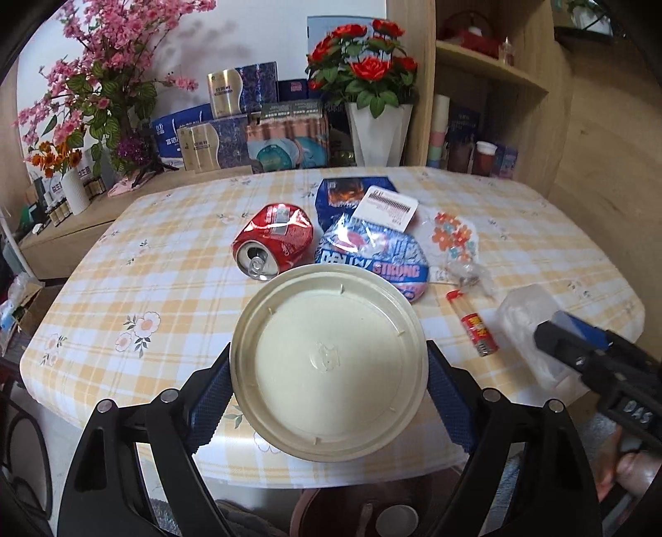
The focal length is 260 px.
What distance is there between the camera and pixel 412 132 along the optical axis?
0.59 metres

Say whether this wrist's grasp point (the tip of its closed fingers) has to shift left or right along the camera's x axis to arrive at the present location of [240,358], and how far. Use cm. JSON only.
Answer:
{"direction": "left", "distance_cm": 3.9}

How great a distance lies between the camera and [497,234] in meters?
0.36

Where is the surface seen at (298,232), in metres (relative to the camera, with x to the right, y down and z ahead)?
(-0.037, -0.050, 0.302)

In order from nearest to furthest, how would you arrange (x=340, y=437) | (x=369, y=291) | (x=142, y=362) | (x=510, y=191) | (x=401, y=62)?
(x=340, y=437)
(x=369, y=291)
(x=142, y=362)
(x=401, y=62)
(x=510, y=191)

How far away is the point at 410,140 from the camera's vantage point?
1.985ft

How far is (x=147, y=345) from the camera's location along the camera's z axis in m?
0.22

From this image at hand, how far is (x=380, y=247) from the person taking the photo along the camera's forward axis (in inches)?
10.49

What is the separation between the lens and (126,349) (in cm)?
20.8

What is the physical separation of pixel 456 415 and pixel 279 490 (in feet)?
0.55

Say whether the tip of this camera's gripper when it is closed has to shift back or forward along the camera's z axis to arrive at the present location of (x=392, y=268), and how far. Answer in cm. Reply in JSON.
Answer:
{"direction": "forward", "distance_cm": 12.6}

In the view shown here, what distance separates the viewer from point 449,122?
724 millimetres

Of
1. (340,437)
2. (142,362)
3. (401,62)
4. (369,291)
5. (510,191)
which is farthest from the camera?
(510,191)

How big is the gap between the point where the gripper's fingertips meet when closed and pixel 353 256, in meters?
0.15

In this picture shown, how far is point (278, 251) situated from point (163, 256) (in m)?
0.21

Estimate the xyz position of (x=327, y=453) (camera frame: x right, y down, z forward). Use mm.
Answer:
(-1, 73, 85)

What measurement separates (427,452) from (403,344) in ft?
0.40

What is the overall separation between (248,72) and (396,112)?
448mm

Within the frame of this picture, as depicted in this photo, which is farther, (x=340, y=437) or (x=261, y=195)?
(x=261, y=195)

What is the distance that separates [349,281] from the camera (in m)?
0.12

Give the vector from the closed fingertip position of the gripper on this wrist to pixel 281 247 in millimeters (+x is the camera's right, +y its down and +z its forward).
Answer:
(-49, -62, 127)

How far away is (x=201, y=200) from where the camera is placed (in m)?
0.47

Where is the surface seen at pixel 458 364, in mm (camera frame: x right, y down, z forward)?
(118, 83, 202)

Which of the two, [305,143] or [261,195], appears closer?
[261,195]

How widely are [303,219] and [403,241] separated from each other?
0.12 m

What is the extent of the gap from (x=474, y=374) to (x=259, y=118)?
30.56 inches

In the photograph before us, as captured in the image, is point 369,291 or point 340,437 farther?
point 369,291
